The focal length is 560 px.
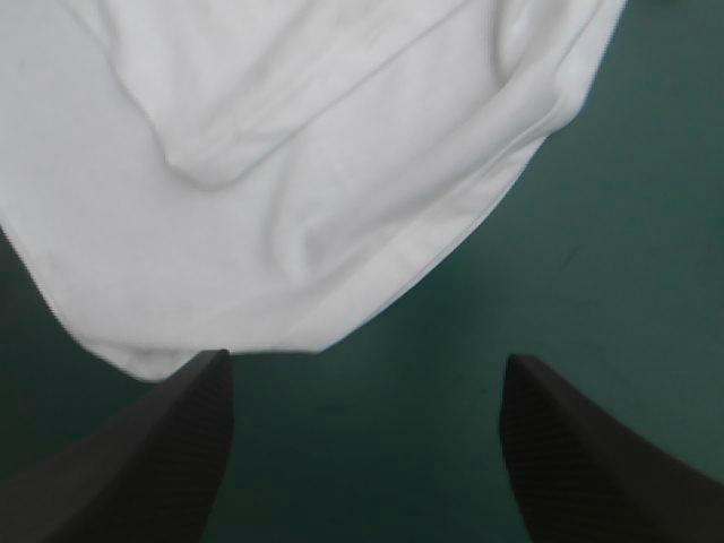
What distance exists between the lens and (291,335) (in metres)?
0.28

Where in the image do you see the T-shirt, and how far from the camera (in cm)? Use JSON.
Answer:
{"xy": [318, 148], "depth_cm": 27.8}

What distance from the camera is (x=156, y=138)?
0.28 metres

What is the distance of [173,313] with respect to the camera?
0.28 meters

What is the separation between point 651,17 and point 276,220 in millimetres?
202

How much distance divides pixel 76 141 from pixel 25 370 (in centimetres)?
12.2

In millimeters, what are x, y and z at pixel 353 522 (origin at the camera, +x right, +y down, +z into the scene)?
(-4, 140, 284)

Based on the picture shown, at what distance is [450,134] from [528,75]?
0.149ft

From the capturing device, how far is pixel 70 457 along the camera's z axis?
7.8 centimetres

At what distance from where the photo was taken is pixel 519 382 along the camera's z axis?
0.356ft

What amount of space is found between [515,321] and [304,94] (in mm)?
152

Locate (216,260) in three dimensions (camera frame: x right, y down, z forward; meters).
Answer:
(-0.073, 0.008, 0.282)

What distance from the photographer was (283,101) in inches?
10.94

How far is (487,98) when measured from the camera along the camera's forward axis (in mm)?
270

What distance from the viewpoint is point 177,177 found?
28.3cm
